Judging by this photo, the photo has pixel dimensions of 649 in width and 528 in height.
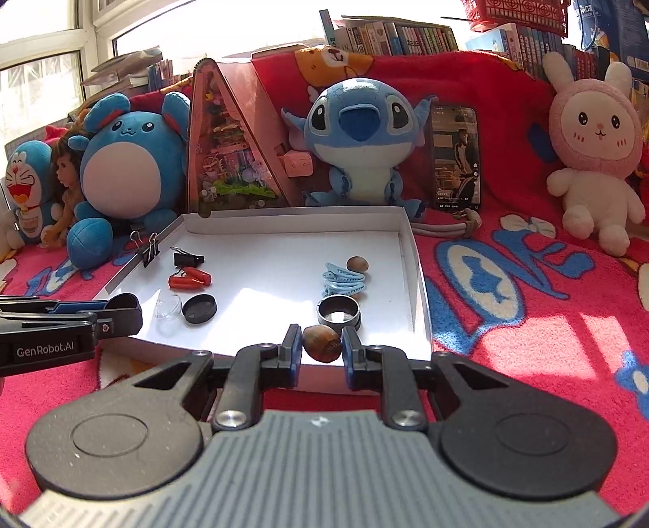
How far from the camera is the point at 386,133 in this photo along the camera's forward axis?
327 mm

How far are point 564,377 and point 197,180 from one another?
49.2 cm

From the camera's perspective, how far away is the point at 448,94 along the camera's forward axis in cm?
37.7

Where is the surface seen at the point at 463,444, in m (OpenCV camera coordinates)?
(0.027, 0.035, 0.045)

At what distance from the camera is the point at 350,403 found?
0.182 meters

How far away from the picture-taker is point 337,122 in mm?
328

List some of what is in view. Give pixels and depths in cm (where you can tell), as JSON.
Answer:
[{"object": "brown nutshell", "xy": [321, 343], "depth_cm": 12.2}, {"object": "black ring-shaped cup", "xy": [338, 313]}, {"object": "black lid", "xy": [198, 309], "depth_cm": 26.0}, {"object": "clear dome", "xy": [168, 307]}, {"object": "brown nut", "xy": [356, 264], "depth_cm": 28.9}]

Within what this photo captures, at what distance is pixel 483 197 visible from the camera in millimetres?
403

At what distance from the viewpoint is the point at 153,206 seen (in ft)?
1.368

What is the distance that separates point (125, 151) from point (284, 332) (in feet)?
1.180

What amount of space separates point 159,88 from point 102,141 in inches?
6.48

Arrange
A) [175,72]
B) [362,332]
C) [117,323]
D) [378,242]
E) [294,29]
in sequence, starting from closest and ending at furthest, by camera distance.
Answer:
[117,323]
[362,332]
[378,242]
[175,72]
[294,29]

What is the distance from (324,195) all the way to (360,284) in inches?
6.24

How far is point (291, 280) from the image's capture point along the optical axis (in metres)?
0.296

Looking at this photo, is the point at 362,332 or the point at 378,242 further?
the point at 378,242

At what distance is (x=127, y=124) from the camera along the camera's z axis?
0.366 m

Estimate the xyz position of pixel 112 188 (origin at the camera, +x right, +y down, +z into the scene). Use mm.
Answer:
(-316, -107, 374)

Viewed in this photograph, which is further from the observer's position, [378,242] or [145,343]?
[378,242]
